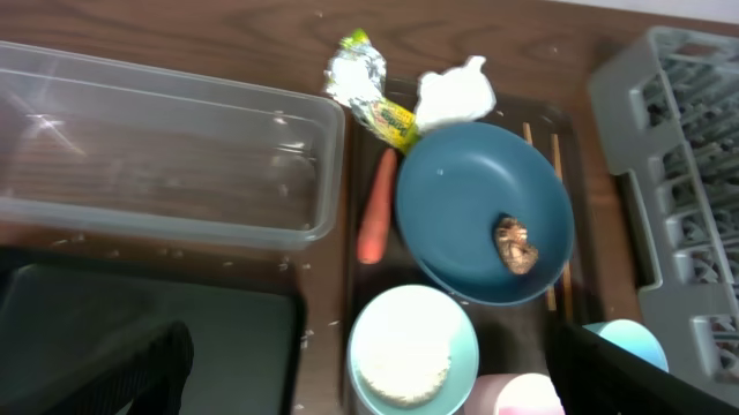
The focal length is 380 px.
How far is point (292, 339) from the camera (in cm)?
35.9
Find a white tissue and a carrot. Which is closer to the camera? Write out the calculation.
White tissue: pixel (455, 92), depth ≈ 45.9 cm
Carrot: pixel (375, 223), depth ≈ 38.3 cm
Comparison: 38.3 < 45.9
Closer: carrot
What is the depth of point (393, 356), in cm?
36.1
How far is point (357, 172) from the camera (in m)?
0.42
